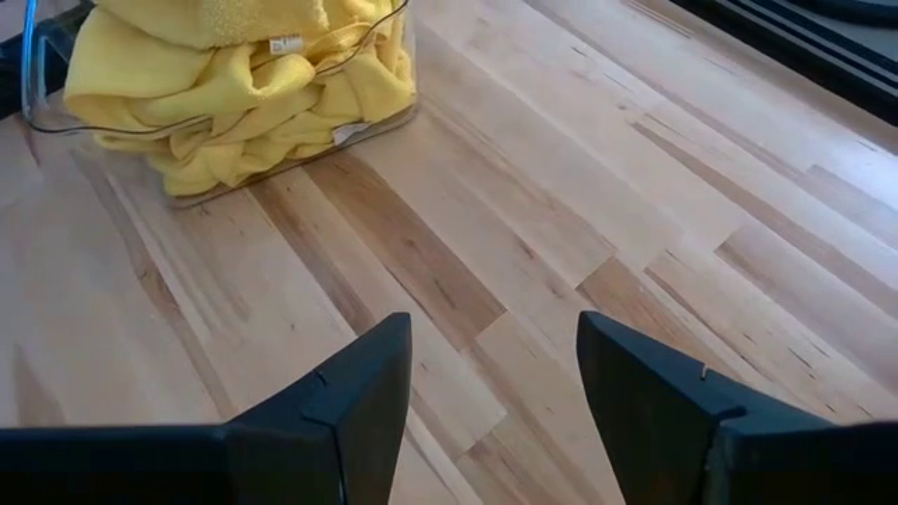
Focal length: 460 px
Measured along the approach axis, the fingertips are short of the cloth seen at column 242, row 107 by 21 cm.
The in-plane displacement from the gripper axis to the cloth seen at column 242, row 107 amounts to 15 cm left and 4 cm up.
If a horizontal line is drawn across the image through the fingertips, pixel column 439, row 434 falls below it.
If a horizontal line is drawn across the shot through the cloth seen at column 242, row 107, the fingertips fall below it.
